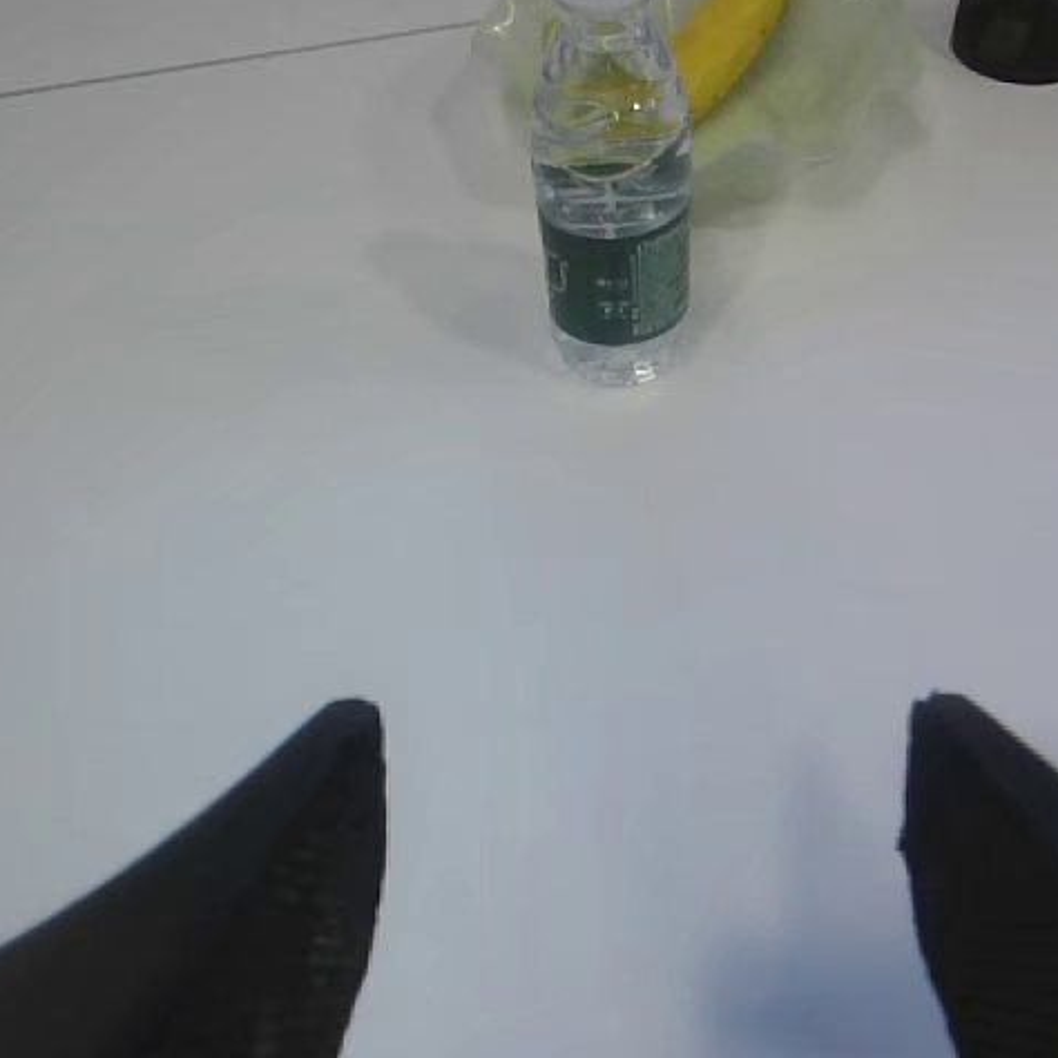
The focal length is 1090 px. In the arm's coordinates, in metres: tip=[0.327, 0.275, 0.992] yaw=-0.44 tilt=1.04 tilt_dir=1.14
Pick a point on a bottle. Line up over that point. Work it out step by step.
Bottle: at (610, 99)
Spot straight below the gripper: below the picture
Offset right in the picture: about -0.010 m
Offset up in the picture: about 0.280 m
Picture right, in the arm's axes = (cos(yaw), sin(yaw)) = (cos(-0.44), sin(-0.44)) = (0.905, -0.426)
Picture up, in the arm's axes = (-sin(yaw), cos(yaw)) = (0.426, 0.905)
Move = offset right * picture right + offset up * picture up = -0.010 * (0.905, -0.426) + 0.280 * (0.426, 0.905) = (0.110, 0.258) m
Target = tip + move = (0.327, 0.275) + (0.110, 0.258) = (0.437, 0.533) m
Distance to move = sqrt(0.110^2 + 0.258^2) = 0.280 m
Lined up before moving (within 0.02 m)? 0.280 >= 0.02, so no
